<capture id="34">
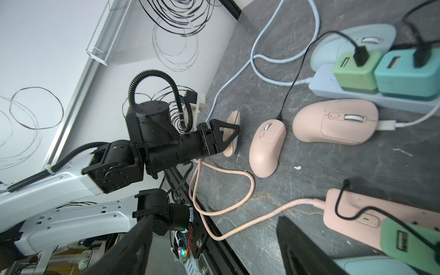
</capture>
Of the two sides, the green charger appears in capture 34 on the right.
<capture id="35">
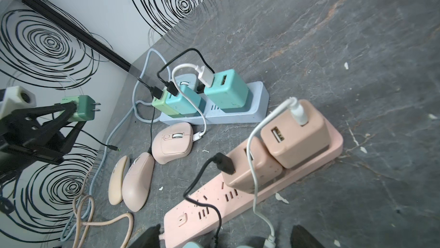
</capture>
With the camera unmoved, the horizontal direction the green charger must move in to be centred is right.
